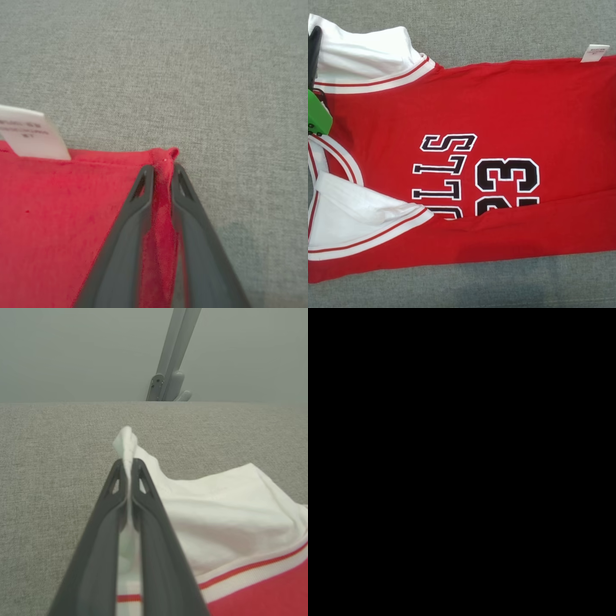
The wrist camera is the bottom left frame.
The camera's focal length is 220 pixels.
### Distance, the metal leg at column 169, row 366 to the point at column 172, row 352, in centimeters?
3.9 cm

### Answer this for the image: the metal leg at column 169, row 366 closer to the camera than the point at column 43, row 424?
no

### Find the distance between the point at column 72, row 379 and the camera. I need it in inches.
20.3 in

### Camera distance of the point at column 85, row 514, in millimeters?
157 mm

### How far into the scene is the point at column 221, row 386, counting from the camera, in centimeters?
70.4 cm

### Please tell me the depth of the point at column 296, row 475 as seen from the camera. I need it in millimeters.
244 mm

